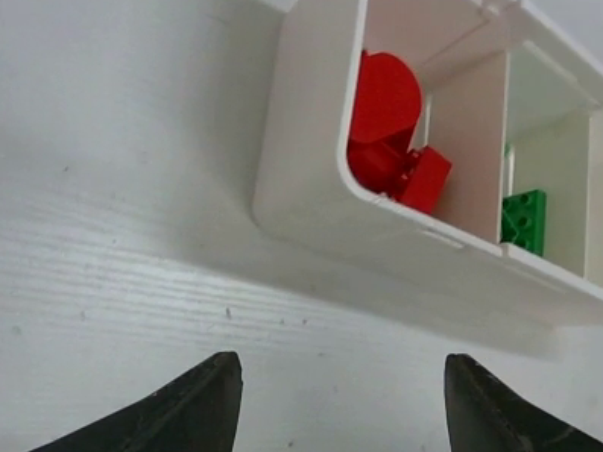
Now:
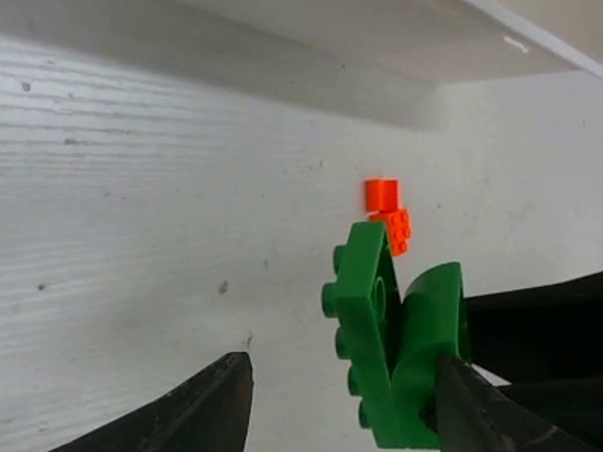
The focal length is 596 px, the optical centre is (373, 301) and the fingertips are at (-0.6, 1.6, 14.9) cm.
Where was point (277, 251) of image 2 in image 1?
[431, 440]
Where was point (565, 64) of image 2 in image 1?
out of view
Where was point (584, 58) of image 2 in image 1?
out of view
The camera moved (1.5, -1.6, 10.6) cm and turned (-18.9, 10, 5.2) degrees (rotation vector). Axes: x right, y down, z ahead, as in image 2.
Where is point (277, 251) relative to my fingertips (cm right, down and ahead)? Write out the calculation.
Match in image 1: (431, 440)
Lens distortion: small
Without the rotation = (431, 440) rotated by (18.9, -10, -5.2) degrees = (329, 239)
Parallax in x = 329 - 277 = 52 px
Pixels from centre = 329 - 373 = -44 px
Depth = (focal length · move right - pixels from centre · move ahead) / parallax = (596 · 1.5 - (-44) · 10.6) / 52 = (894 - (-466.4)) / 52 = 1360.4 / 52 = 26.2 cm
Right of the camera = (x - centre x) · depth / focal length = (277 - 373) · 26.2 / 596 = -4.2 cm
Down from the camera = (y - centre y) · depth / focal length = (251 - 301) · 26.2 / 596 = -2.2 cm
Offset = (right, down, depth) - fingertips = (-4.2, -2.2, 26.2) - (-0.6, 1.6, 14.9) = (-3.6, -3.8, 11.3) cm
Between the fingers? no
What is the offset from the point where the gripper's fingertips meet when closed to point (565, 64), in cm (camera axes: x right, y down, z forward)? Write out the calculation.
Match in image 1: out of view, so can't triangulate
Depth ≈ 27.4 cm
Right of the camera = (x - centre x) · depth / focal length = (565 - 373) · 27.4 / 596 = 8.8 cm
Down from the camera = (y - centre y) · depth / focal length = (64 - 301) · 27.4 / 596 = -10.9 cm
Offset = (right, down, depth) - fingertips = (8.8, -10.9, 27.4) - (-0.6, 1.6, 14.9) = (9.4, -12.5, 12.5) cm
Between the fingers? no
